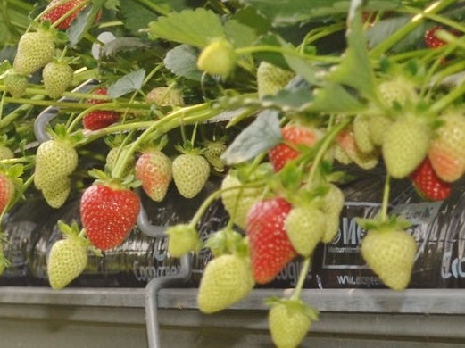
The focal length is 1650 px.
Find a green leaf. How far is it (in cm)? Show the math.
Location: (356, 62)
Endpoints: (352, 16), (364, 96)
Span in pixels = √((364 - 352)² + (96 - 16)²) = 81 px
Real span ≈ 3.7 cm
Distance from the camera = focal length · real span / span in pixels = 1650 · 3.7 / 81 = 75.4 cm
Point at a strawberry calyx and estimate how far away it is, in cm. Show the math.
Location: (294, 306)
Endpoints: (265, 299), (318, 314)
Span in pixels = √((318 - 265)² + (314 - 299)²) = 55 px
Real span ≈ 2.8 cm
Distance from the camera = focal length · real span / span in pixels = 1650 · 2.8 / 55 = 84.0 cm
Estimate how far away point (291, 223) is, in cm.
79.4
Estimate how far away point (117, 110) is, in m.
1.145
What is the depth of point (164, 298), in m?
1.167
